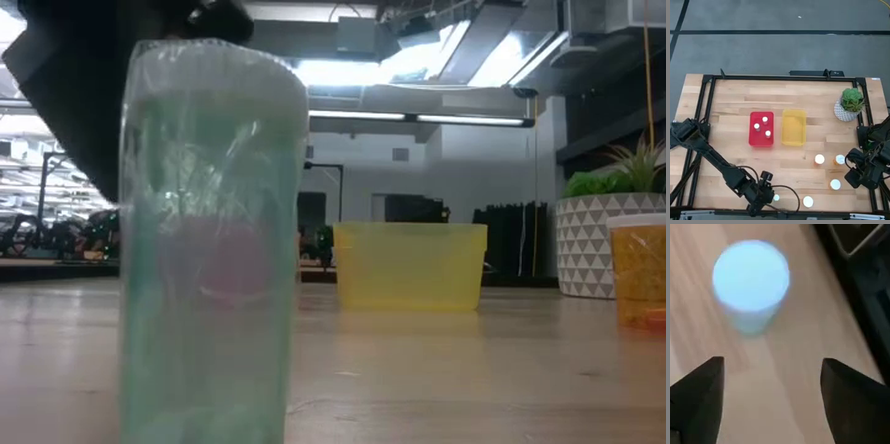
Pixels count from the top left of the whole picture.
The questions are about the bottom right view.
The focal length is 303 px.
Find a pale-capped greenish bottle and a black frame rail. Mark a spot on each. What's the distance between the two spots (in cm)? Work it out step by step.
Pale-capped greenish bottle: pixel (751, 276), depth ≈ 10.3 cm
Black frame rail: pixel (884, 272), depth ≈ 15.6 cm
Gap across the image ≈ 7.0 cm
Depth gap = 15.6 - 10.3 = 5.3 cm
Straight-line distance = sqrt(gap across the image^2 + depth gap^2) = sqrt(7.0^2 + 5.3^2) = 8.8 cm
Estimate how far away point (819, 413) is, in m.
0.15
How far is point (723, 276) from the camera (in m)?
0.10
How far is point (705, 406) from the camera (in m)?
0.08
